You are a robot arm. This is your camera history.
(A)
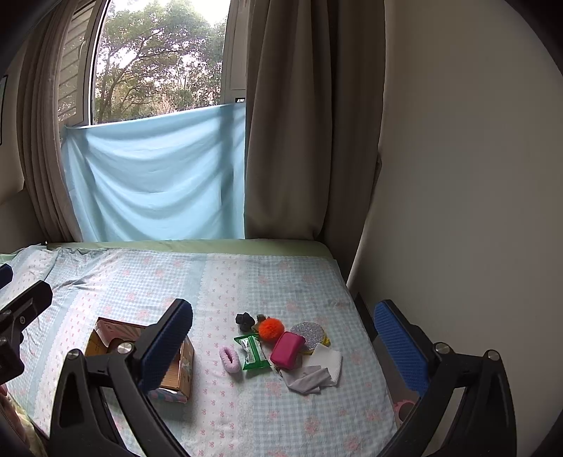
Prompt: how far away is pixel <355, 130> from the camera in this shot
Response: Close to 74 cm.

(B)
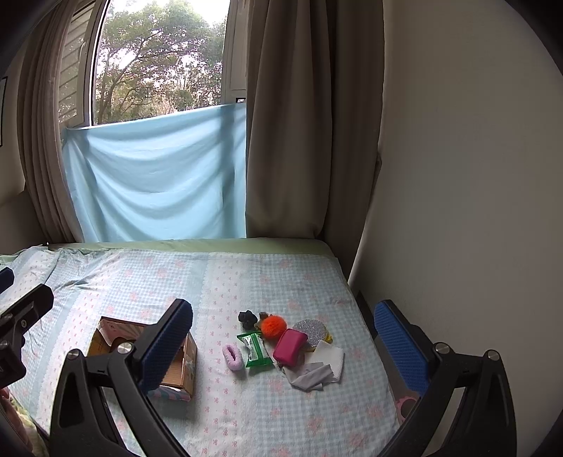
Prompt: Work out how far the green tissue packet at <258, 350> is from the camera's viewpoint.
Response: Roughly 50 cm from the viewpoint.

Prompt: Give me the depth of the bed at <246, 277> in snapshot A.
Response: The depth is 77 cm.

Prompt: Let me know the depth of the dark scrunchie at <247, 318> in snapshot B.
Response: 58 cm or so.

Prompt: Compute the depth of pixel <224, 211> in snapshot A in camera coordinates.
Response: Roughly 114 cm from the viewpoint.

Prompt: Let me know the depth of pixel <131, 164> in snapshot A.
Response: It's roughly 90 cm from the lens.

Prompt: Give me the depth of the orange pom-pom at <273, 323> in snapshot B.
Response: Approximately 55 cm.

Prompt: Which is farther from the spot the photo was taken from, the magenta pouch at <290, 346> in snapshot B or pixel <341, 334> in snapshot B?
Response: It's pixel <341, 334> in snapshot B.

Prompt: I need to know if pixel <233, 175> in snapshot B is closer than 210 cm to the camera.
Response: Yes.

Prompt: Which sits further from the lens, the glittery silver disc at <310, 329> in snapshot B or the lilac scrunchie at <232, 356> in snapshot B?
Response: The glittery silver disc is farther.

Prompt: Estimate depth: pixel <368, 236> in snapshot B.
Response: Roughly 91 cm from the viewpoint.

